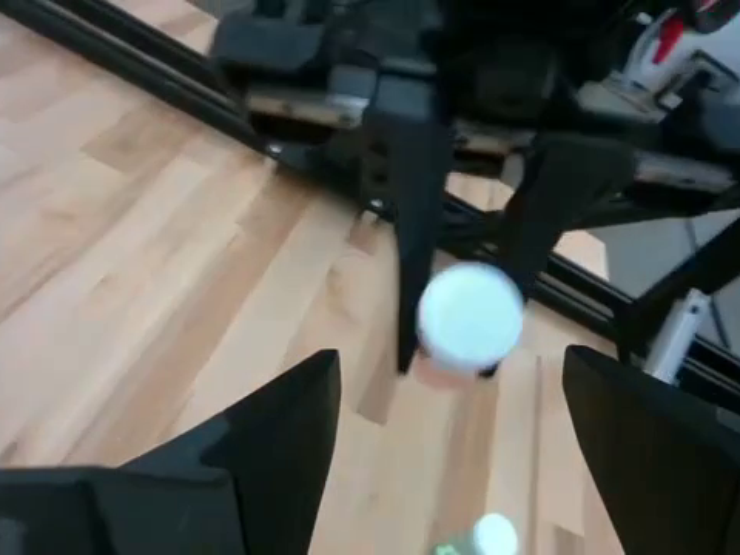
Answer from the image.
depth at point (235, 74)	15.9 cm.
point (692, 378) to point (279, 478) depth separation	46.5 cm.
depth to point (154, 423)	30.7 cm.
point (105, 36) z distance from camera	49.5 cm.
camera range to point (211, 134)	48.8 cm.
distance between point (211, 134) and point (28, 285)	22.2 cm.
